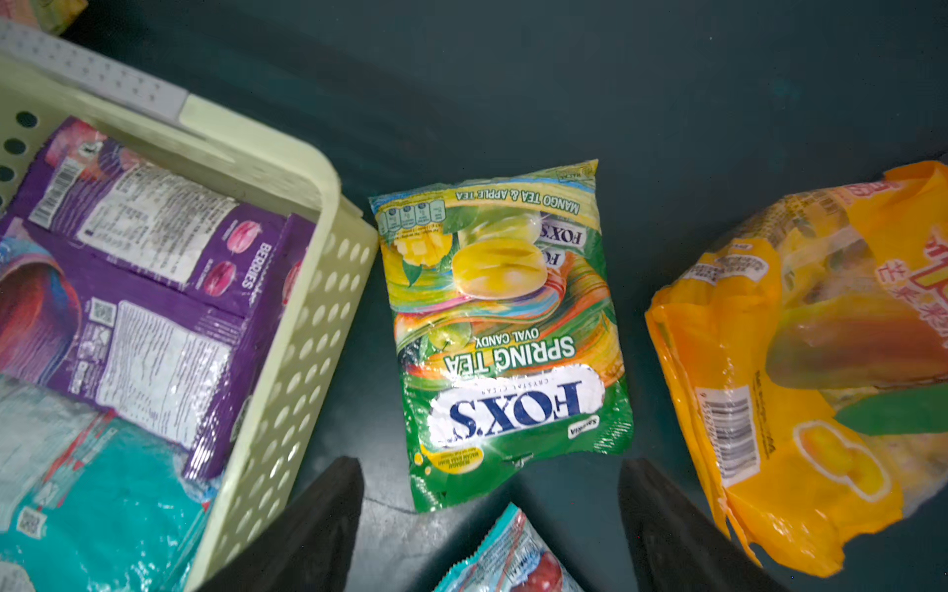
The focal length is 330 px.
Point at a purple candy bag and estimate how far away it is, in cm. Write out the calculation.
Location: (176, 233)
Endpoints: (127, 269), (172, 173)
Size in pixels = sqrt((172 - 127)^2 + (269 - 173)^2) = 106 px
True size ≈ 5.1 cm
Depth = focal length * true size / size in pixels = 330 * 5.1 / 106 = 15.9 cm
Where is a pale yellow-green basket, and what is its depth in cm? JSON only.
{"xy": [271, 169], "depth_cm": 13.1}
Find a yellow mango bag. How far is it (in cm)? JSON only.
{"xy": [798, 331], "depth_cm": 16.5}
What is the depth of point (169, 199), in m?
0.171
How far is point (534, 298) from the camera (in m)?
0.193
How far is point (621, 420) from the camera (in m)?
0.198
